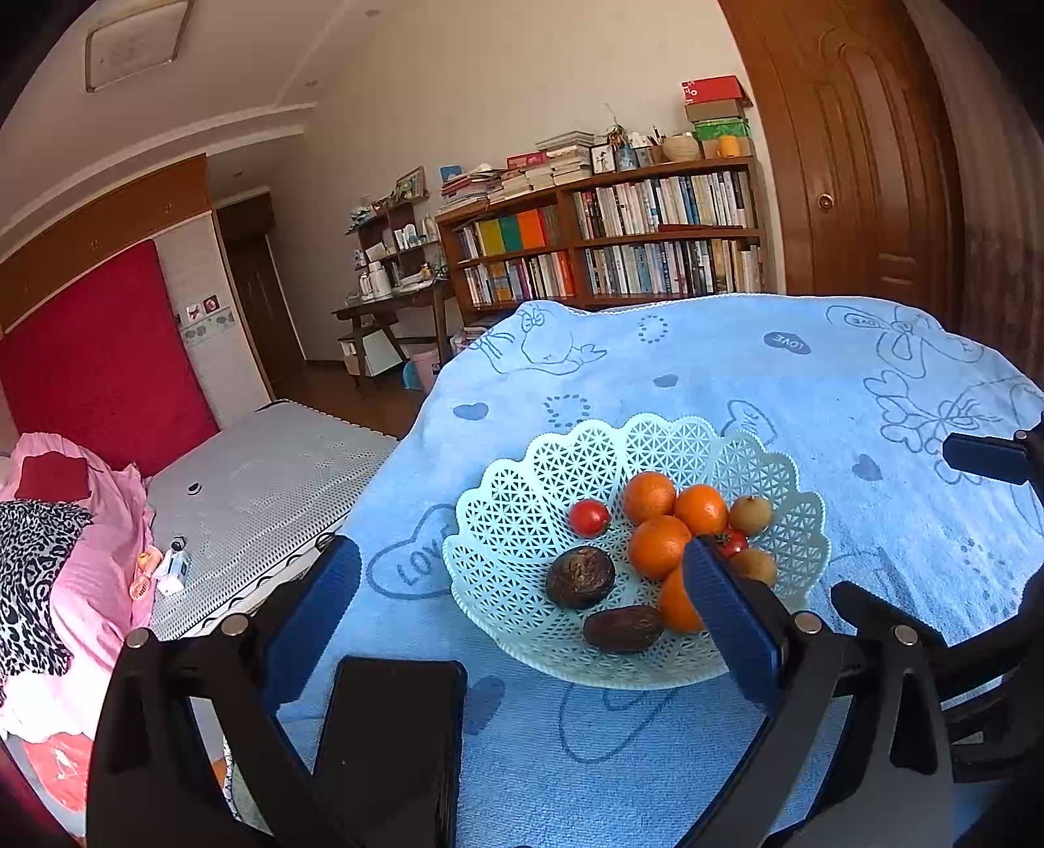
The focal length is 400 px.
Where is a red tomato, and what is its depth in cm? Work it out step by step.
Position in the image: (588, 516)
Endpoints: (573, 528), (605, 507)
Size in pixels = √((605 − 573)² + (528 − 507)²) = 38 px
True size ≈ 2.7 cm
Distance from the camera = focal length × true size ÷ size in pixels = 400 × 2.7 ÷ 38 = 28.4 cm
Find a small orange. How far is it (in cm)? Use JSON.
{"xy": [658, 543], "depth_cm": 21.1}
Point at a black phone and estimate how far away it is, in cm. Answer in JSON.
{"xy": [389, 743], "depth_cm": 14.7}
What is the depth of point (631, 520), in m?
0.263
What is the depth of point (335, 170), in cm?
280.1
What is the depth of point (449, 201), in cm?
189.0
